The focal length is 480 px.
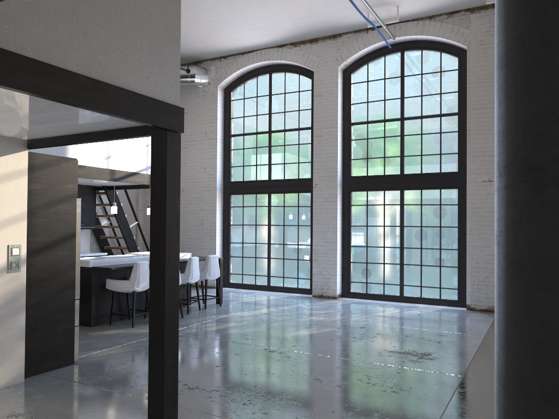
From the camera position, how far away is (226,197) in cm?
1149

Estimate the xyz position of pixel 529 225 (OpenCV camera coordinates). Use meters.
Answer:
(0.76, 0.03, 1.47)

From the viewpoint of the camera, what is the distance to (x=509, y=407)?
1537 mm

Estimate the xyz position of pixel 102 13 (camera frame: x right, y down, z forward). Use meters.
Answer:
(-1.12, -1.30, 3.08)

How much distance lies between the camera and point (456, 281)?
903 cm

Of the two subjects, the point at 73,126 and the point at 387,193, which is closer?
the point at 73,126

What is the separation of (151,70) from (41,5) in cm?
87

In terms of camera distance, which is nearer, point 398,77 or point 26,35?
point 26,35

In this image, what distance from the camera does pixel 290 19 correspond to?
924 centimetres

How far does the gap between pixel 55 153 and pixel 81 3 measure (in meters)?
4.69

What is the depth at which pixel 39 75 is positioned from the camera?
2665 millimetres

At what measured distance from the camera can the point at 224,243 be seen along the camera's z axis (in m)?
11.5

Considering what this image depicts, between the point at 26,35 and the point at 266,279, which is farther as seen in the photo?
the point at 266,279

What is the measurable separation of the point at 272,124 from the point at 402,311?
5102 mm

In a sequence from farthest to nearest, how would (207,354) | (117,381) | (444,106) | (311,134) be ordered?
1. (311,134)
2. (444,106)
3. (207,354)
4. (117,381)

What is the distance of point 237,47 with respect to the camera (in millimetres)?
10746

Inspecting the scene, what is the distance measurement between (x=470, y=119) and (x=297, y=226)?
13.5ft

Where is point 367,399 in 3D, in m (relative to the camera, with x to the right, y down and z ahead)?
(0.76, 1.57, 4.16)

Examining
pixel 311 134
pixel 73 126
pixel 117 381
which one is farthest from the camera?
pixel 311 134

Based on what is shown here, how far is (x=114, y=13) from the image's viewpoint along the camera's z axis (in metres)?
3.17

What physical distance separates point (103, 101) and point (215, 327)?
463cm

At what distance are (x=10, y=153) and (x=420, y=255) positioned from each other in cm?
728

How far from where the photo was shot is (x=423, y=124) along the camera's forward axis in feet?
30.8
